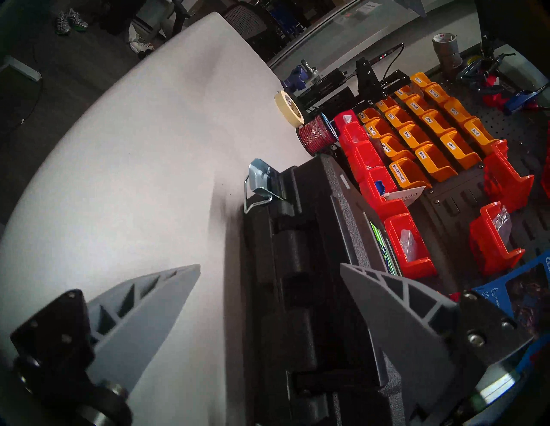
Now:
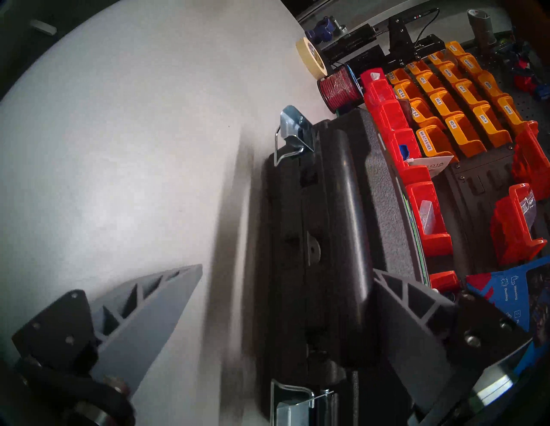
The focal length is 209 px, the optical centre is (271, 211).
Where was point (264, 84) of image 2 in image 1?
[252, 146]
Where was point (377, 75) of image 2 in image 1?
[349, 117]
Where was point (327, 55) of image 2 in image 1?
[302, 101]
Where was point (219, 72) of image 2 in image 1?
[215, 143]
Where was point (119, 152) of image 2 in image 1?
[146, 233]
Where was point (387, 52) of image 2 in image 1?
[356, 93]
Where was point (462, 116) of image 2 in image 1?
[431, 145]
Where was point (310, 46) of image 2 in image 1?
[287, 98]
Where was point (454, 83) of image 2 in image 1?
[421, 115]
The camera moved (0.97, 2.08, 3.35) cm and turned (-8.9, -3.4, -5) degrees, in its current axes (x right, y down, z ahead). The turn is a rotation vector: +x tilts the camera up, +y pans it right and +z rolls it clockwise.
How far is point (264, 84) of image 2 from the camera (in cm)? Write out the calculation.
Same point in image 1: (252, 146)
Lens distortion: too large to triangulate
Depth ~ 27.8 cm
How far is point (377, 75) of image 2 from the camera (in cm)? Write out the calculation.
Same point in image 1: (349, 117)
Lens distortion: too large to triangulate
Depth ~ 54.3 cm
